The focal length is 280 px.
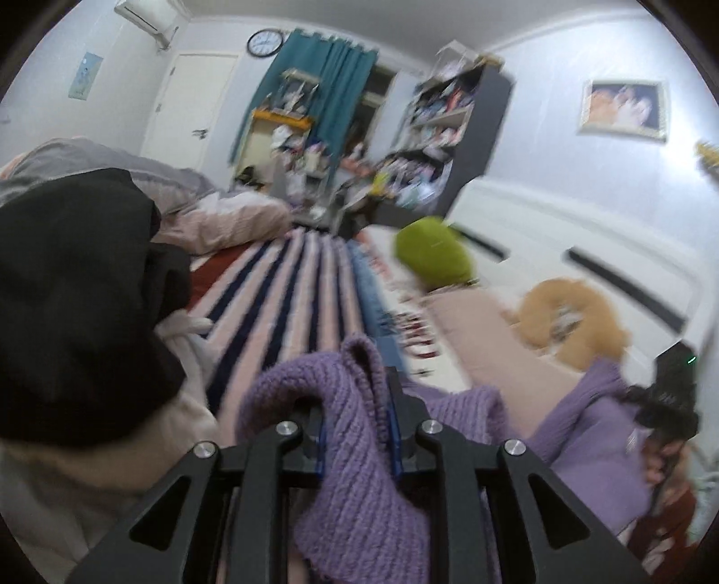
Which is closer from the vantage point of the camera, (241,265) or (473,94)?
(241,265)

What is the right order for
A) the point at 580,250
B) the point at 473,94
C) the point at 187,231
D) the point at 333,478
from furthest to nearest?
1. the point at 473,94
2. the point at 580,250
3. the point at 187,231
4. the point at 333,478

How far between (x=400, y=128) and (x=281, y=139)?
4.368ft

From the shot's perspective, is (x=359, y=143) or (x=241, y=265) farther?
(x=359, y=143)

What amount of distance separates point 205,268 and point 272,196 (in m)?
1.368

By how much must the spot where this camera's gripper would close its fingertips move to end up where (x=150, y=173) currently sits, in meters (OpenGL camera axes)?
(-0.437, 0.309, -0.277)

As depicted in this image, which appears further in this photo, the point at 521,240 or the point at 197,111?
the point at 197,111

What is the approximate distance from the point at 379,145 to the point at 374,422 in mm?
3318

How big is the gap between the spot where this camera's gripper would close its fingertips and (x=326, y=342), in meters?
0.452

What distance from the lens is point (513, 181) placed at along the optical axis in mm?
1275

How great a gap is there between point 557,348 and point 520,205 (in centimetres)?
72.1

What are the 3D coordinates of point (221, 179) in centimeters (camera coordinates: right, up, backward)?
(-154.0, 140.8, -261.0)

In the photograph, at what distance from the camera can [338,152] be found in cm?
265.1

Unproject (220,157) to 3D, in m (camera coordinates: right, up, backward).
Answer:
(-1.545, 1.636, -2.498)

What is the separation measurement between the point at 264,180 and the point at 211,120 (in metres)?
1.081

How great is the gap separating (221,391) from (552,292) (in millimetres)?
919

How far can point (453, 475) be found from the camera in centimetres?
5.4

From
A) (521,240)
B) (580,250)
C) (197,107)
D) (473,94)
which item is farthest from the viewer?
(197,107)

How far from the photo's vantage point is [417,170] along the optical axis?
2.130 meters

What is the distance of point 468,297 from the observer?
0.856 metres

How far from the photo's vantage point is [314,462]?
0.215 feet

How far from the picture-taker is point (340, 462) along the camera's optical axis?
6.8 centimetres

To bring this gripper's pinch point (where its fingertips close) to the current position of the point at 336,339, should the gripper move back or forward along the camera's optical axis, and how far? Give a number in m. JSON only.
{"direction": "forward", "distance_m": 0.466}

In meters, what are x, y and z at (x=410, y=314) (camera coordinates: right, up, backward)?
(0.162, -0.034, -0.845)

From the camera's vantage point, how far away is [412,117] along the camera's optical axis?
232.1 centimetres

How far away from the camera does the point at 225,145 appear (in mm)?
2447

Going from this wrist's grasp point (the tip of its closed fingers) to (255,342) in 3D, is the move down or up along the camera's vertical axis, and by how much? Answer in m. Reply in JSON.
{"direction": "down", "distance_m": 0.037}
